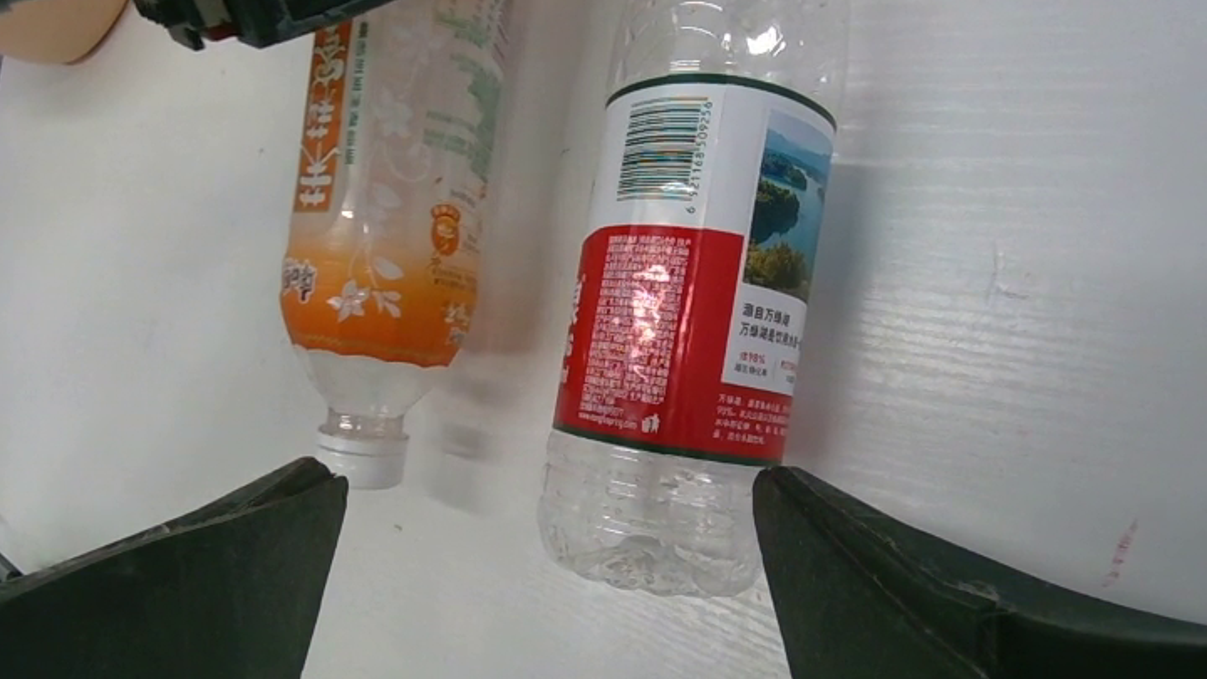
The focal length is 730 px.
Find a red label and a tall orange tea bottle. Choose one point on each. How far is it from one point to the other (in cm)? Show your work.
Red label: pixel (649, 399), depth ≈ 17.0 cm
Tall orange tea bottle: pixel (408, 64), depth ≈ 21.9 cm
Gap across the image ≈ 12.1 cm
Depth gap = 21.9 − 17.0 = 4.9 cm
Total distance = √(gap across the image² + depth gap²) = √(12.1² + 4.9²) = 13.1 cm
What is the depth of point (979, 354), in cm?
18.8
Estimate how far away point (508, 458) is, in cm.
27.0
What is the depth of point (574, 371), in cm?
18.5
